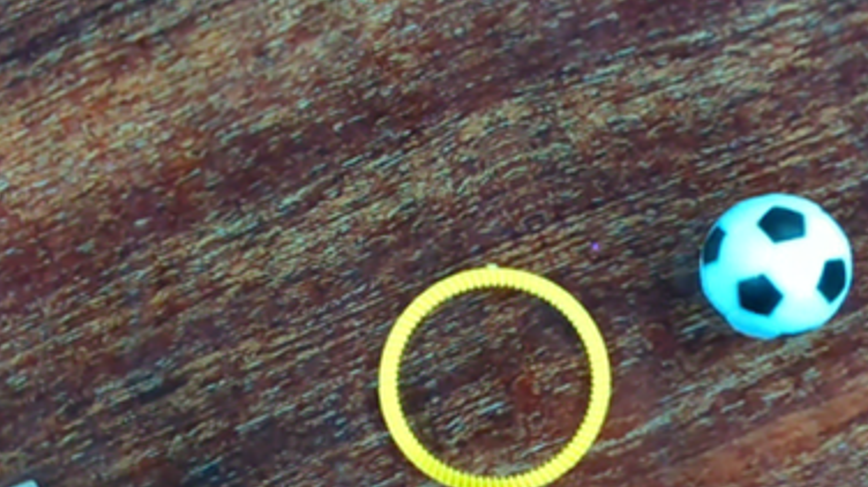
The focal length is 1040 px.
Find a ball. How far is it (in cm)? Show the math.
Pixel: (776, 266)
Endpoints: (698, 266), (852, 266)
Span in pixels = 852 - 698 = 154 px
Physical span: about 3.4 cm
Distance = focal length * physical span / span in pixels = 1040 * 3.4 / 154 = 23.0 cm
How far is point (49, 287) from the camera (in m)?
0.262
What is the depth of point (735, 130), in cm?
26.3
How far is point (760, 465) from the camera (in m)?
0.267
